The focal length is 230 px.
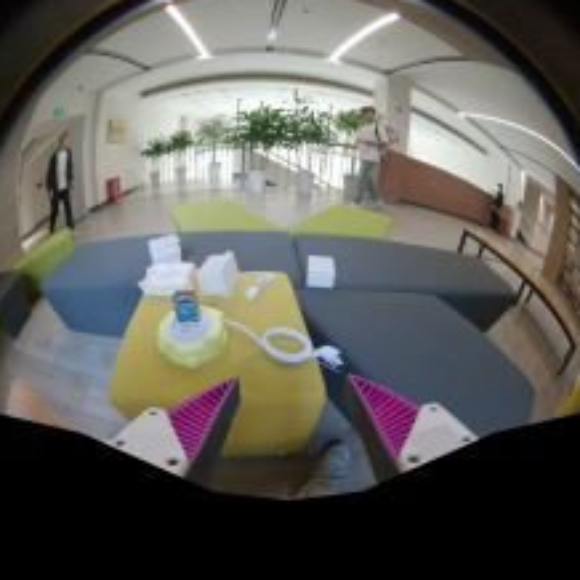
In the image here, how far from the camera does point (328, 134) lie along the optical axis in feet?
11.214

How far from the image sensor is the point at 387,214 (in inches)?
139.86

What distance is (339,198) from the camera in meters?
4.136

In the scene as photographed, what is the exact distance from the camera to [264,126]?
3191mm

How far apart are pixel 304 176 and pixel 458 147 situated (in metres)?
5.417

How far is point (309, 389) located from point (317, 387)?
0.015 metres

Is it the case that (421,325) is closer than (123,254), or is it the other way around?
(421,325)

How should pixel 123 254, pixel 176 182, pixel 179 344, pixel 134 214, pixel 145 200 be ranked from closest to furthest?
pixel 179 344, pixel 123 254, pixel 134 214, pixel 145 200, pixel 176 182

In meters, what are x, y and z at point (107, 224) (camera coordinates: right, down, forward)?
(-2.734, -0.979, 2.567)

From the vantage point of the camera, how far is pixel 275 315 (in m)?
0.522

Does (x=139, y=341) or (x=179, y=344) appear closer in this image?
(x=179, y=344)

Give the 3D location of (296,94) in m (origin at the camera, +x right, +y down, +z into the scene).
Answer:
(0.130, -3.498, 3.031)

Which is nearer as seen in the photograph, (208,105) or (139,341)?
(139,341)

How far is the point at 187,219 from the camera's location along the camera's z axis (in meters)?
1.249

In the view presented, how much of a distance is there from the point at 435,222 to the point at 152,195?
573.0 cm

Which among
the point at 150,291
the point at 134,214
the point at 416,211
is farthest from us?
the point at 416,211

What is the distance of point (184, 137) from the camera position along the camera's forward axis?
4456 mm

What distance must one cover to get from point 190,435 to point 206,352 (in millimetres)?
331

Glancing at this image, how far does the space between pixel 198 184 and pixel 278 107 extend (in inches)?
99.80

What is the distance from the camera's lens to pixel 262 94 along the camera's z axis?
4515mm

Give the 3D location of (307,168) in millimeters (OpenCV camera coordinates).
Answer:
(367, -2534, 4408)

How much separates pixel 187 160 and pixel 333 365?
6348 mm

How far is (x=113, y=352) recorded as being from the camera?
808 mm
